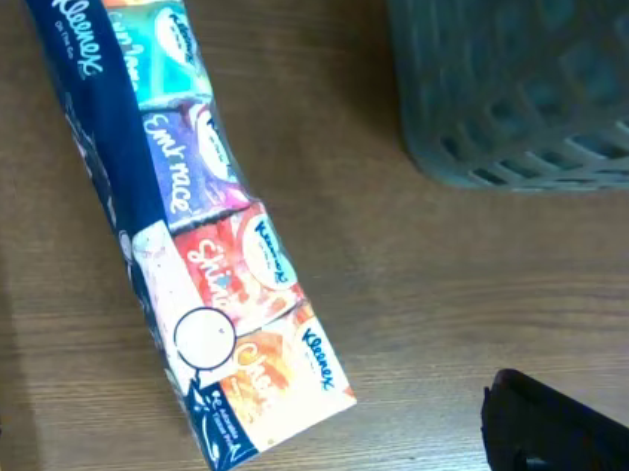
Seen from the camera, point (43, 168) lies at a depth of 25 cm.
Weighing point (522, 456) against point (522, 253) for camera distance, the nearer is point (522, 456).
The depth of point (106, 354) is 25 cm.
